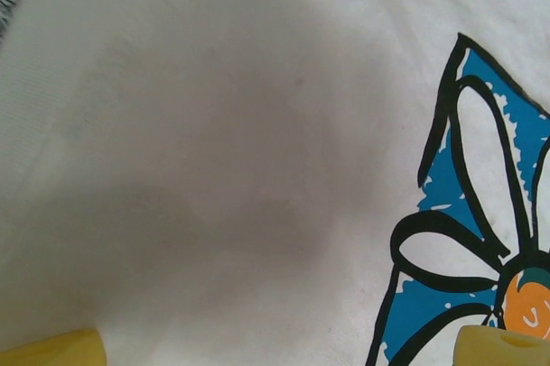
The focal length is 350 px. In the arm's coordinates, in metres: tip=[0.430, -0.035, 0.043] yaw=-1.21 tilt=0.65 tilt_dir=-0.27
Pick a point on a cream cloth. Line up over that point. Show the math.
Cream cloth: at (215, 197)
Spot straight below the gripper: (245, 322)
Error right in the image ~ -0.011 m
Error up in the image ~ 0.042 m
Image right, in the arm's axes = (cos(yaw), sin(yaw)) = (cos(-1.21), sin(-1.21)) = (0.353, -0.936)
Image up, in the arm's axes = (-sin(yaw), cos(yaw)) = (0.936, 0.353)
Move = error right * image right + error up * image up = -0.011 * (0.353, -0.936) + 0.042 * (0.936, 0.353) = (0.035, 0.025) m
Goal = tip + move = (0.430, -0.035) + (0.035, 0.025) = (0.465, -0.010) m
Distance to move = sqrt(0.035**2 + 0.025**2) = 0.043 m
Lined up to begin with (within 0.02 m)? 0.043 >= 0.02, so no
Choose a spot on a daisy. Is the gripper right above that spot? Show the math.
Daisy: at (472, 269)
Spot straight below the gripper: (245, 322)
Error right in the image ~ 0.108 m
Error up in the image ~ 0.013 m
Image right, in the arm's axes = (cos(yaw), sin(yaw)) = (cos(-1.21), sin(-1.21)) = (0.353, -0.936)
Image up, in the arm's axes = (-sin(yaw), cos(yaw)) = (0.936, 0.353)
Move = error right * image right + error up * image up = 0.108 * (0.353, -0.936) + 0.013 * (0.936, 0.353) = (0.050, -0.096) m
Goal = tip + move = (0.430, -0.035) + (0.050, -0.096) = (0.480, -0.131) m
Distance to move = sqrt(0.050**2 + (-0.096)**2) = 0.108 m
Lined up (within 0.02 m)? 0.108 >= 0.02, so no
